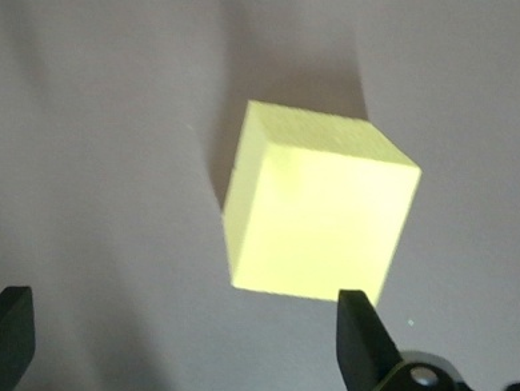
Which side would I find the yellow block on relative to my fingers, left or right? Right
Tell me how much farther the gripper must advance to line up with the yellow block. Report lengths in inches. About 1.3 inches
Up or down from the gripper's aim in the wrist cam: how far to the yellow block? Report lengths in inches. 1.3 inches up
